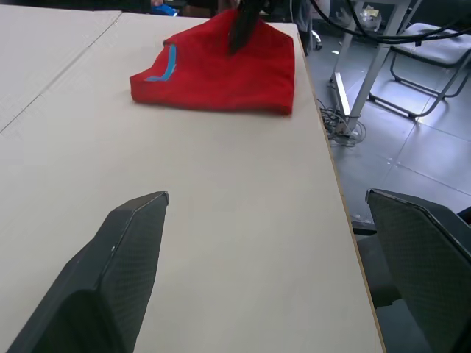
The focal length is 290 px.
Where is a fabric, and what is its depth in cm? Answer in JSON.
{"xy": [257, 86], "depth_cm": 37.3}
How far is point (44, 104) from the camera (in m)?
0.34
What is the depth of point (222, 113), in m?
0.34
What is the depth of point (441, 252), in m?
0.07
